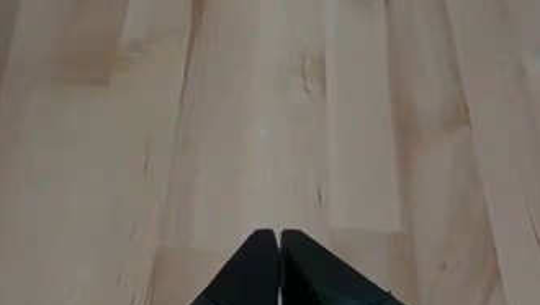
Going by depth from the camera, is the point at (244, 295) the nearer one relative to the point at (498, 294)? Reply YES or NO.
YES.
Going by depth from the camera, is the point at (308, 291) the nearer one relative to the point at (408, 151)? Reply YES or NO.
YES.
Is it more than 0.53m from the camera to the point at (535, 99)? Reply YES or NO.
NO.
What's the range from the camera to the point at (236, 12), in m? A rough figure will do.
0.38m.
